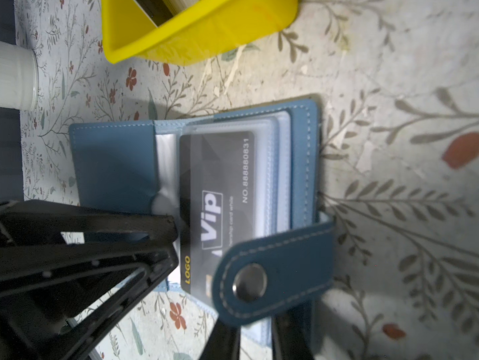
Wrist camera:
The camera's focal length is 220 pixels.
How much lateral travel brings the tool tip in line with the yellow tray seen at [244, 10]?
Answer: Left: 5 mm.
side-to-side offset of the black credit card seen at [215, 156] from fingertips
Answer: Left: 20 mm.
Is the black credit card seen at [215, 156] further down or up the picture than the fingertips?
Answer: Up.
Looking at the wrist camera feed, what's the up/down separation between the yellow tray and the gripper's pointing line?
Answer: Up: 101 mm.
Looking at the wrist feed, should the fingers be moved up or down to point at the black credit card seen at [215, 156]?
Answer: Up.
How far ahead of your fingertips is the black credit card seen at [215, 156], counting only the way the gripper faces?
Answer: ~29 mm.
